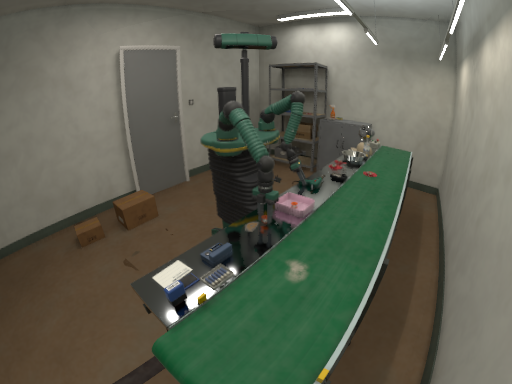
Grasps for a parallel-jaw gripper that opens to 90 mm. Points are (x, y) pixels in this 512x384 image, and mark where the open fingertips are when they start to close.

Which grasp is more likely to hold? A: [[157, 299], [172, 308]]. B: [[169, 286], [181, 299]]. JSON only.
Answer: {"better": "B", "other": "misses"}

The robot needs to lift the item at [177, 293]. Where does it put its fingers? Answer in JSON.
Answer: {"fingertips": [[163, 296], [187, 288]]}

